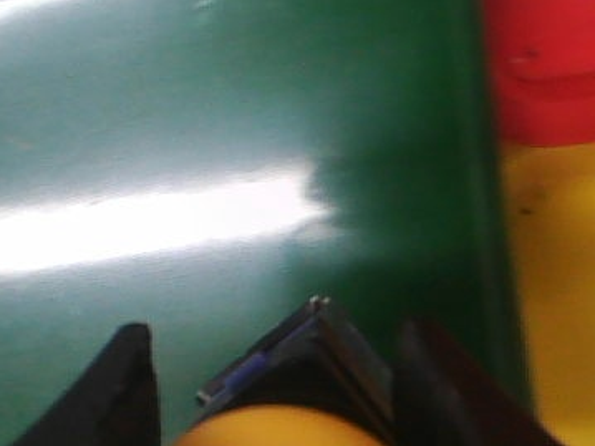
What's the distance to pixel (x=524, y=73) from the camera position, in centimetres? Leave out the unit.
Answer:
27.2
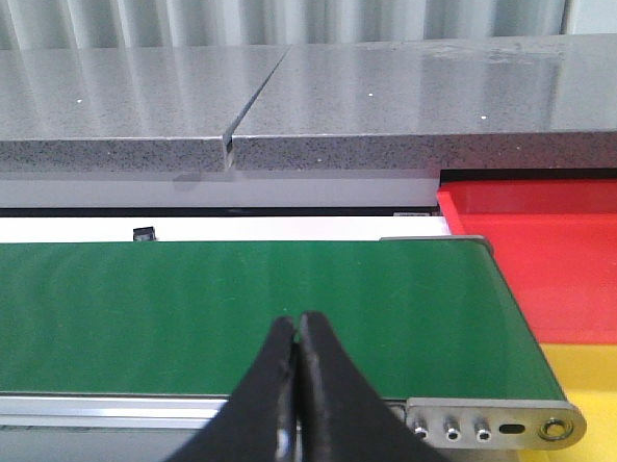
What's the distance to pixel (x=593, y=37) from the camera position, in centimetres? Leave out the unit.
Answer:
93.8
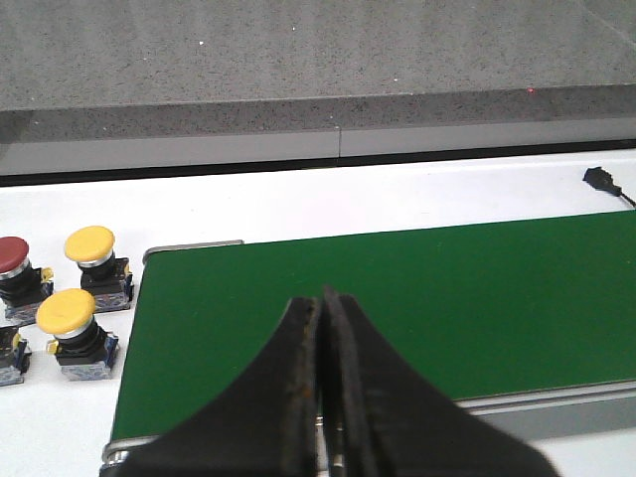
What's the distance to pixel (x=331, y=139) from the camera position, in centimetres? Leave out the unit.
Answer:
57.1
